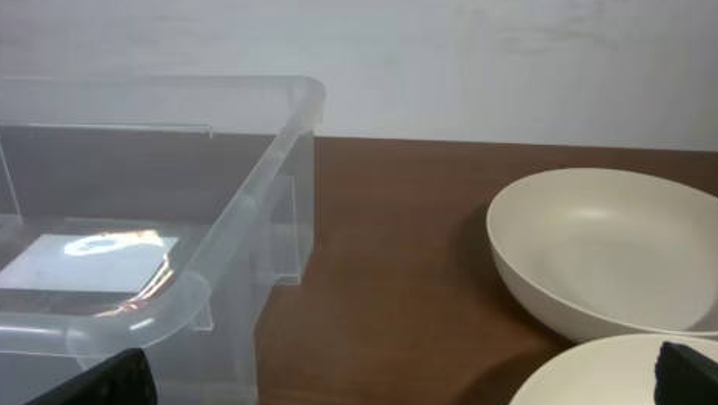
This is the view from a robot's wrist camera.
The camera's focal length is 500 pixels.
**What is the distance that the fingertips are from the container near (x=111, y=196) (centimetres)? Write numbers in words.**
forty-three centimetres

**What side-to-side motion aligns the claw with the bowl near (x=631, y=256) (centimetres)? Write numbers in words.**
right by nineteen centimetres

**What's the approach distance from the fingertips to the bowl near (x=631, y=256) (centimetres)? Write numbers in words.**
twenty-eight centimetres

